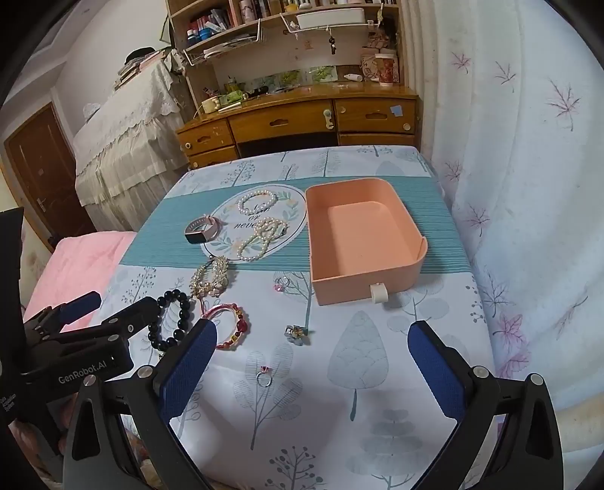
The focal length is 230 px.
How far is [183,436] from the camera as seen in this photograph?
6.82 inches

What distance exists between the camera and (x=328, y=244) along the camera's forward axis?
316 millimetres

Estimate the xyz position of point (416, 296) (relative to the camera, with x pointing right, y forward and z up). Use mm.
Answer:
(121, 247, -42)

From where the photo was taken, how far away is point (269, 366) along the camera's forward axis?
0.733ft

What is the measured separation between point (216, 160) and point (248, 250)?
98.6 cm

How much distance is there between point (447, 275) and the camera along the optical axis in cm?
25.5

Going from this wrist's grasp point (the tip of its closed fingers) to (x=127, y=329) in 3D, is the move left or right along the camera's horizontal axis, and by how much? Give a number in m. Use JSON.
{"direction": "left", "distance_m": 0.120}

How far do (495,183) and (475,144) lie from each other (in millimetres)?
93

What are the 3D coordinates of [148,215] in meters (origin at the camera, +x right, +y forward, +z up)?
(-1.157, 1.318, 0.313)

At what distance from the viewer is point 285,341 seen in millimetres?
241

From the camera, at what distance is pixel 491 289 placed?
1.122 feet

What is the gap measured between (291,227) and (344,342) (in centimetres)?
20.0

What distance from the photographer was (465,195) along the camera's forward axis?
0.45 metres

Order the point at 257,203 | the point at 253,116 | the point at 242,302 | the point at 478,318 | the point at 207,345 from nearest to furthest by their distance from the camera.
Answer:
the point at 207,345 → the point at 478,318 → the point at 242,302 → the point at 257,203 → the point at 253,116

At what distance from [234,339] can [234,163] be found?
1.660 ft

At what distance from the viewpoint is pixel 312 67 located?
1.04 metres

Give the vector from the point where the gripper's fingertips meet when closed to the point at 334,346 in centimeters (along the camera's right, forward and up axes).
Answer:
(2.3, 9.9, -5.4)

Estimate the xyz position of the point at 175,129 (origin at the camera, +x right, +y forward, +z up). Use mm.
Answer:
(-806, 1030, 774)

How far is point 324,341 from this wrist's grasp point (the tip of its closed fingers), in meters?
0.12

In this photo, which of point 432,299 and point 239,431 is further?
point 432,299

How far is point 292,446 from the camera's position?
16.6 cm

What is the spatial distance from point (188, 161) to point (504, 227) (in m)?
1.50

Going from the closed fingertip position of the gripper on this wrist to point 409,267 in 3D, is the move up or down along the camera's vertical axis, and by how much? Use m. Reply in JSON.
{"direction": "up", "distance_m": 0.029}

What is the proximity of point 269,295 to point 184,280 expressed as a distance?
15.5cm

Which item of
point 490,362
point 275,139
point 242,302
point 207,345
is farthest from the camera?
point 275,139

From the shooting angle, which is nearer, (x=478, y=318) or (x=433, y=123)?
(x=478, y=318)

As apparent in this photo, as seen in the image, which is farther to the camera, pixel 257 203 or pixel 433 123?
pixel 433 123
